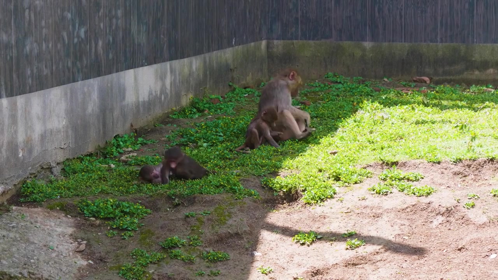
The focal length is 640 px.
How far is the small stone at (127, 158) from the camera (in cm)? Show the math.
Edge pixels: (120, 161), (136, 153)
True size ≈ 25.5 cm
Size in the image = √((136 − 120)² + (161 − 153)²) = 18 px
Distance = focal length × true size / size in the image = 640 × 25.5 / 18 = 906.7 cm
